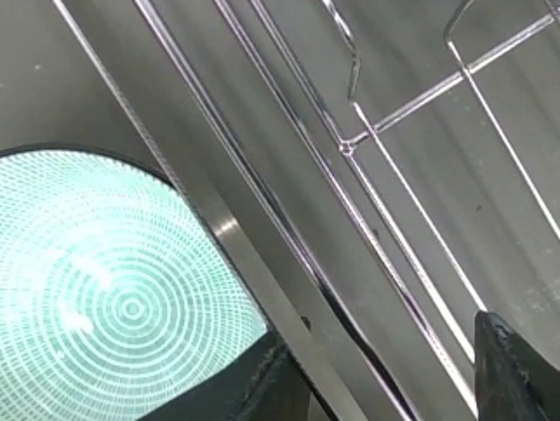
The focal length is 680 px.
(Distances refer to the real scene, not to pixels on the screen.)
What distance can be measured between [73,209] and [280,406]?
131mm

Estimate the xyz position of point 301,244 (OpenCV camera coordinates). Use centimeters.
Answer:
(0.8, 1.2, 23.2)

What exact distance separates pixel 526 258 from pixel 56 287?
155 millimetres

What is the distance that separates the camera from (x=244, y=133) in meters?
0.231

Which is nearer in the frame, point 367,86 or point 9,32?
point 367,86

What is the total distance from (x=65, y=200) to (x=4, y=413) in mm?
69

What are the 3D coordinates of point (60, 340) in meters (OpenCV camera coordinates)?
(-0.072, 0.043, 0.237)

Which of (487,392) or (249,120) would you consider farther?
(249,120)

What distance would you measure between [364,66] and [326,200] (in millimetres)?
45

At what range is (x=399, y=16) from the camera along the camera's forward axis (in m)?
0.214

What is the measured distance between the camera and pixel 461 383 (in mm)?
226

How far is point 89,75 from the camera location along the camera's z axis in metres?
0.241

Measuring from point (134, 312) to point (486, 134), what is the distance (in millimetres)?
131

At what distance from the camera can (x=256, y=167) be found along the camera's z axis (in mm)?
232

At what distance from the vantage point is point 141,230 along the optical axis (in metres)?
0.226

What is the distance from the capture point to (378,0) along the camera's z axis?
0.704 ft

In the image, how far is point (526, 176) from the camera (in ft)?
0.693

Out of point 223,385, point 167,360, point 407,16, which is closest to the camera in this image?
point 223,385

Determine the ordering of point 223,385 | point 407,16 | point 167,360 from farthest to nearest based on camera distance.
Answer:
1. point 167,360
2. point 407,16
3. point 223,385

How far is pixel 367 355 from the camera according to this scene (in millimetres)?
232

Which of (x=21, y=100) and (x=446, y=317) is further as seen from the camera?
(x=21, y=100)

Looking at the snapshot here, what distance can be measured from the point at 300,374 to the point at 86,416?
5.00 inches

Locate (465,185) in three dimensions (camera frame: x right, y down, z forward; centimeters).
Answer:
(6.0, -0.8, 21.6)
